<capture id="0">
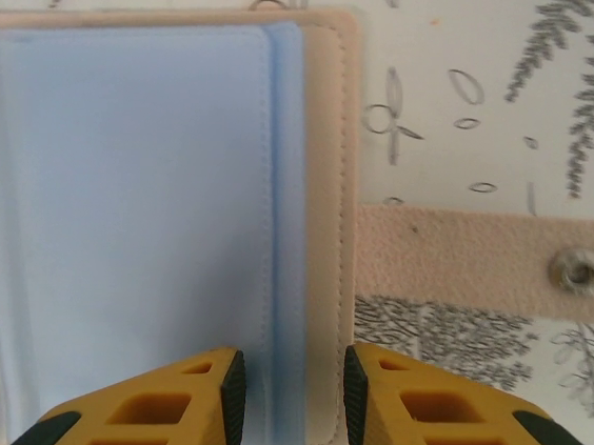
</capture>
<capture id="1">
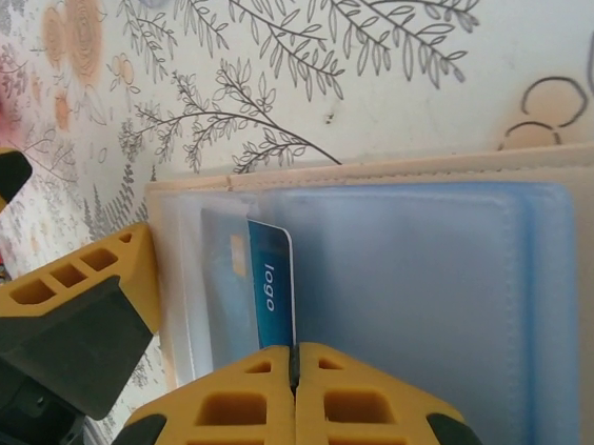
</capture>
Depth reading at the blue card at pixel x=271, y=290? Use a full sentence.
Seen from the camera, the blue card at pixel x=271, y=290 lies at a depth of 11.1 cm.
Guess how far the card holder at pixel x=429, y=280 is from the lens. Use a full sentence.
The distance from the camera to the card holder at pixel x=429, y=280 is 8.2 cm.
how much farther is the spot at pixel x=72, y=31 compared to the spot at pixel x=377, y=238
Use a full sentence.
The range offset of the spot at pixel x=72, y=31 beyond the spot at pixel x=377, y=238 is 10.6 cm.
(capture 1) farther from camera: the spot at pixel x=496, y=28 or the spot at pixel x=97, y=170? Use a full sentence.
Of the spot at pixel x=496, y=28 and the spot at pixel x=97, y=170, the camera is farther from the spot at pixel x=97, y=170.
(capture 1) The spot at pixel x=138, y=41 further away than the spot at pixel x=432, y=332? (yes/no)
yes
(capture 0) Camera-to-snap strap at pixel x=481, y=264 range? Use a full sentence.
The distance from the camera to the snap strap at pixel x=481, y=264 is 10.0 cm.
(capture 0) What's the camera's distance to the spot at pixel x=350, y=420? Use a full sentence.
The image puts the spot at pixel x=350, y=420 at a depth of 9.0 cm.
